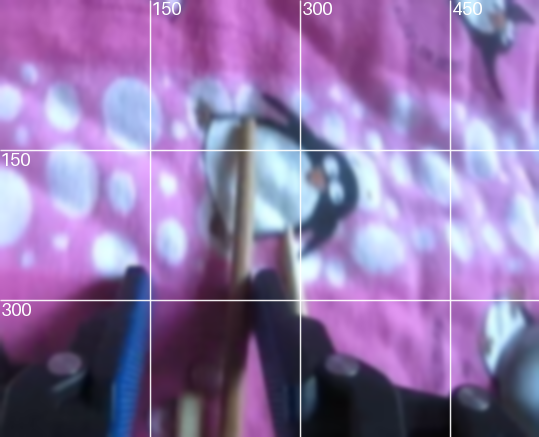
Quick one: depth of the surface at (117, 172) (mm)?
It's about 130 mm away.
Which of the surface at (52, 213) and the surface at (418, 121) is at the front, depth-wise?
The surface at (52, 213), by the look of it.
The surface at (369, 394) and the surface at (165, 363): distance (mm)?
The distance is about 63 mm.
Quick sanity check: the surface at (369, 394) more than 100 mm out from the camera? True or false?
False.
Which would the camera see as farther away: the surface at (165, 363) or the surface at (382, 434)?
I'd go with the surface at (165, 363).
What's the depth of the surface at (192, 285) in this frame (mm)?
It's about 128 mm away.
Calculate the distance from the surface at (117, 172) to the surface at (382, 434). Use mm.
That's roughly 104 mm.
